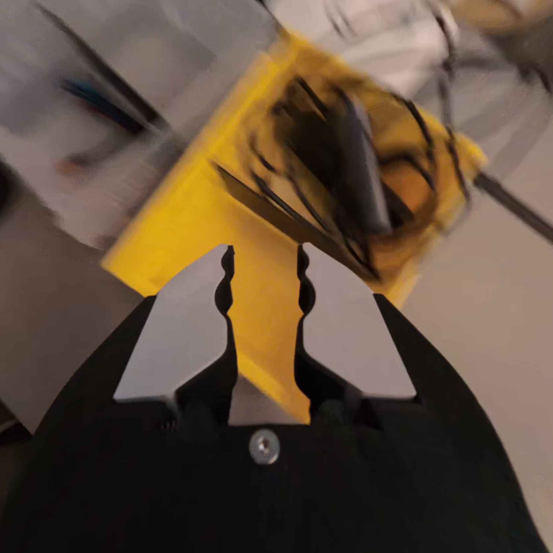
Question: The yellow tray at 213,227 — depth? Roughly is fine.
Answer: The depth of the yellow tray at 213,227 is 33 centimetres.

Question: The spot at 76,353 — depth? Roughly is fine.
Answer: The depth of the spot at 76,353 is 31 centimetres.

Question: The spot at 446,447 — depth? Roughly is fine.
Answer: The depth of the spot at 446,447 is 6 centimetres.

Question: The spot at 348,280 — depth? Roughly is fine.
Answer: The depth of the spot at 348,280 is 10 centimetres.

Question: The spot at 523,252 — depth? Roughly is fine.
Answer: The depth of the spot at 523,252 is 34 centimetres.

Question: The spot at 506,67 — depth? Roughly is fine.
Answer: The depth of the spot at 506,67 is 35 centimetres.

